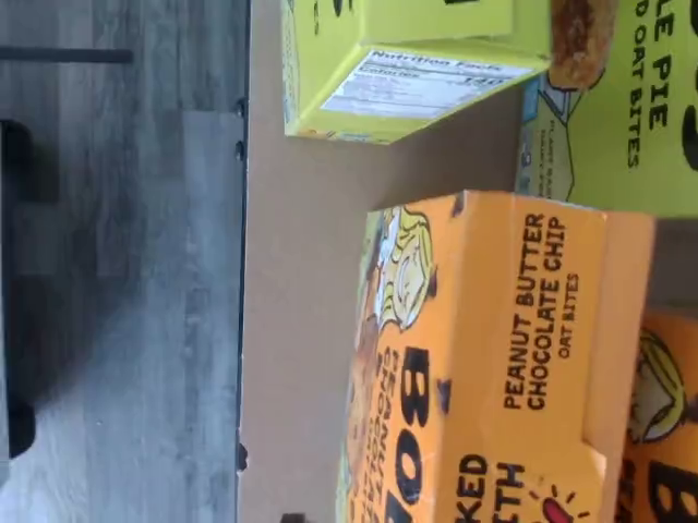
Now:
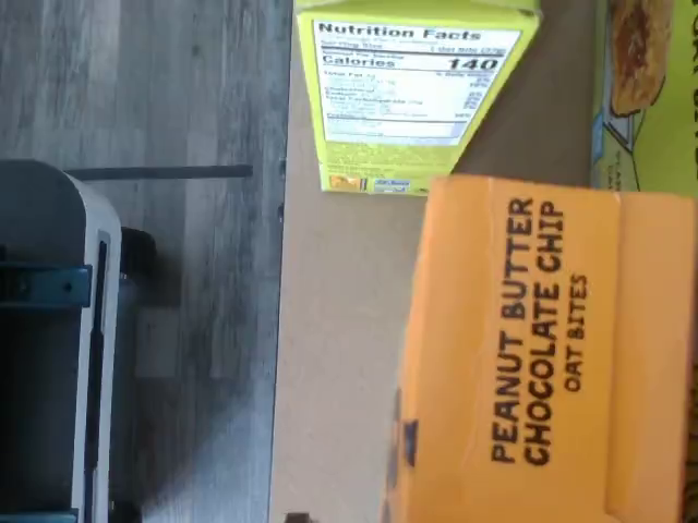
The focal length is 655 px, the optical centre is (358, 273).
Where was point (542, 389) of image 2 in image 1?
[542, 356]
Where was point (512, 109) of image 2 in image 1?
hidden
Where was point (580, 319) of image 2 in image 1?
[572, 306]
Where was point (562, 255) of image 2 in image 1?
[562, 258]
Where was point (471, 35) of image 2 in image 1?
[494, 68]
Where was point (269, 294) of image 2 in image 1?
[157, 192]
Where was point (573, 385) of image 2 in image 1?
[564, 353]
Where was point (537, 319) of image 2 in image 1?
[541, 306]
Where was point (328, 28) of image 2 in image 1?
[380, 55]
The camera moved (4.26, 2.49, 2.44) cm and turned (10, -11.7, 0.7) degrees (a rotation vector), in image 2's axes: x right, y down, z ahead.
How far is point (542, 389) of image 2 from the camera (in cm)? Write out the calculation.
Match in image 1: (542, 356)
Lens distortion: small
Without the rotation = (542, 356) rotated by (-10, 11.7, -0.7) degrees = (711, 486)
Disparity in x = 711 − 542 = 169 px
Pixels from centre = 711 − 358 = 353 px
Depth = (focal length × move right − pixels from centre × move ahead) / disparity = (655 × 4.26 − 353 × 2.44) / 169 = (2790.3 − 861.32) / 169 = 1928.98 / 169 = 11.4 cm
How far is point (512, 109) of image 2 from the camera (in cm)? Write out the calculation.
Match in image 1: hidden, so can't triangulate
Estimated depth ≈ 27.4 cm
